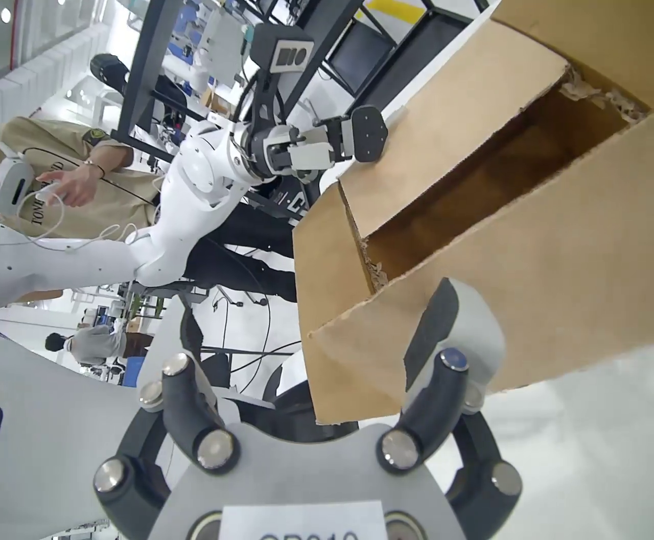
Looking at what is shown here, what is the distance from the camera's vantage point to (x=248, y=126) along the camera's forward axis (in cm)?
29.6

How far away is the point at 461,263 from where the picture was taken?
0.415ft

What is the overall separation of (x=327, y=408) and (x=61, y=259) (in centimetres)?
47.2

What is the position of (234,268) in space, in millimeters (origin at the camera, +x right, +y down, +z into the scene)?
(-305, -1, 896)

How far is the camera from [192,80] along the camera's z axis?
3.884 ft

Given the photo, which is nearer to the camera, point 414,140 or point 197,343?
point 197,343

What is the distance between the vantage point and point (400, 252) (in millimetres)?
343

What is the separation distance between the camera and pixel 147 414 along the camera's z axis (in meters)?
0.074

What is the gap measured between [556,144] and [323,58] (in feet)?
1.746

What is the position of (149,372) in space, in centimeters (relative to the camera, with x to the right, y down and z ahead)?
(-5.6, 3.4, 8.1)

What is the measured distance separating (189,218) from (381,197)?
0.313 metres

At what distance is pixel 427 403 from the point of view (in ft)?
0.212

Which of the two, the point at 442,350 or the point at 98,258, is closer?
the point at 442,350

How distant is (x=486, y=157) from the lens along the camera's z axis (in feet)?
1.053

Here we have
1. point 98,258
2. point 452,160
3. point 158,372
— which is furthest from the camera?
point 98,258

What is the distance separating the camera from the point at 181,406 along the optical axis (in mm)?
66

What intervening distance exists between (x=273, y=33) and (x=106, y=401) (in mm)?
548

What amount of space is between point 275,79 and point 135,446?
312mm

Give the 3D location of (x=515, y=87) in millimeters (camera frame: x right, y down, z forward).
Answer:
(162, -150, 185)

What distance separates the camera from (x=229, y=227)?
875mm

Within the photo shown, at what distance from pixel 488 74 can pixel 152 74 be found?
0.718 metres

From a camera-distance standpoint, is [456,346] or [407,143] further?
[407,143]

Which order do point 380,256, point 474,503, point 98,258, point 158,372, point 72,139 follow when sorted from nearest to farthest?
point 474,503 → point 158,372 → point 380,256 → point 98,258 → point 72,139
